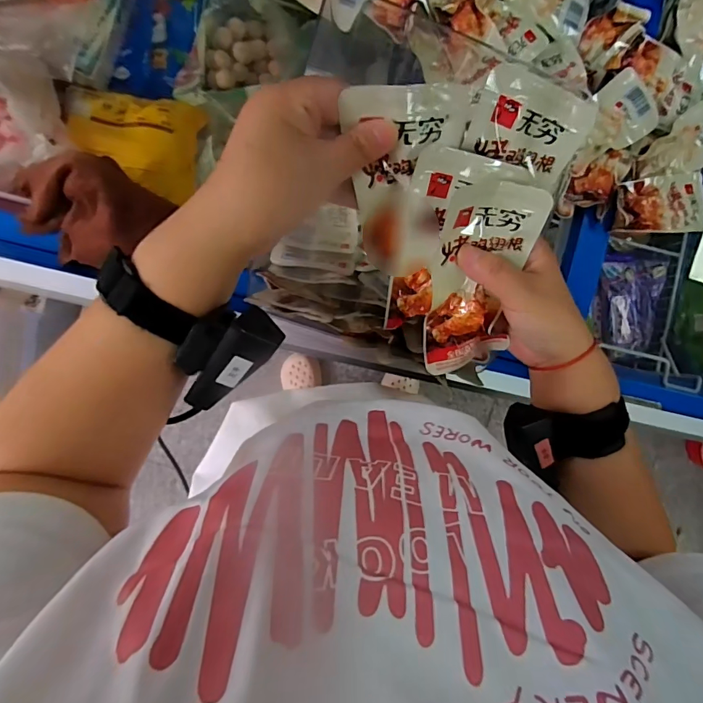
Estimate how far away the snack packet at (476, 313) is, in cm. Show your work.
Endpoints: (509, 181), (445, 374)
Physical size ≈ 15.2 cm
Apparent size = sqrt((509 - 445)^2 + (374 - 181)^2) = 203 px
Focal length ≈ 430 px
Distance from the camera = focal length * physical size / apparent size = 430 * 15.2 / 203 = 32.2 cm
